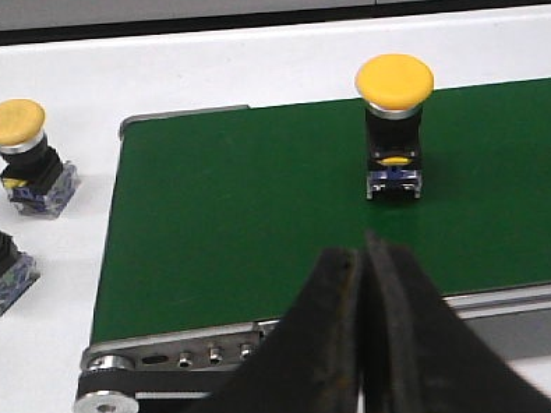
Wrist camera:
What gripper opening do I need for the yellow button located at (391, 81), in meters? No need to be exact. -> About 0.04 m
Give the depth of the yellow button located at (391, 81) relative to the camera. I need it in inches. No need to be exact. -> About 13 in
